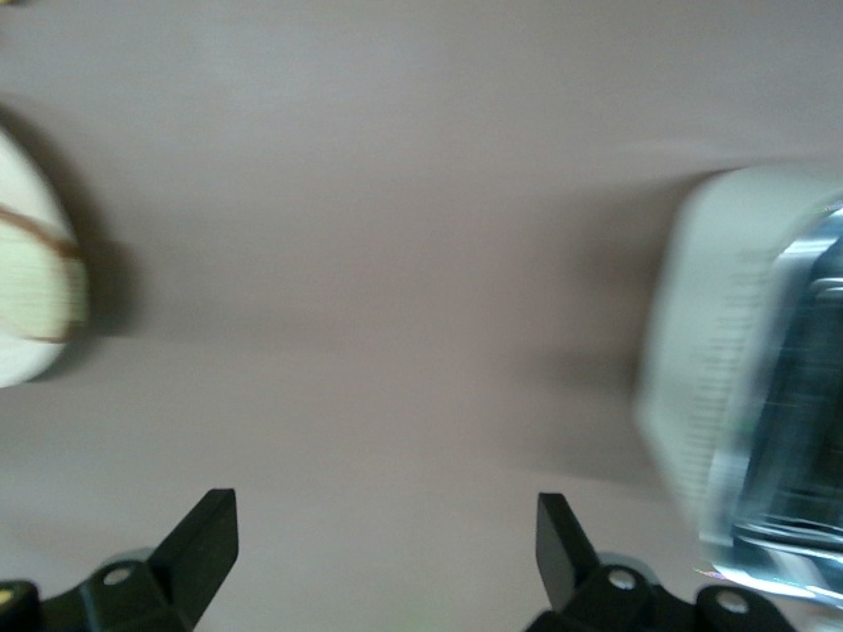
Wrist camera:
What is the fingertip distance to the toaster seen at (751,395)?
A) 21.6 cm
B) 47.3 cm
A)
